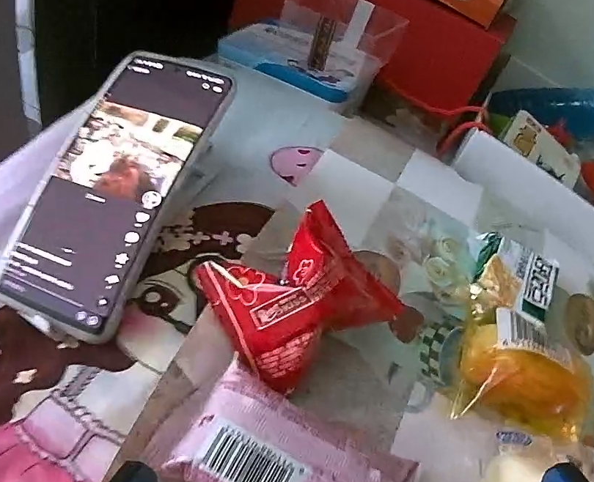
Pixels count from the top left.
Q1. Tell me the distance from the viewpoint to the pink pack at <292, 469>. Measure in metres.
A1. 0.150 metres

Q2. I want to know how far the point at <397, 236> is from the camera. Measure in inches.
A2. 11.5 inches

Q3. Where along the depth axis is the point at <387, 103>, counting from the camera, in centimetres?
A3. 50.6 centimetres

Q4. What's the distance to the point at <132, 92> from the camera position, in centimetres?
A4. 24.2 centimetres

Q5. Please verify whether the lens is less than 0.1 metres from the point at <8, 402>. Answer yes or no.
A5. no

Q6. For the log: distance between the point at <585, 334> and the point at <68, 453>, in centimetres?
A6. 33.8 centimetres

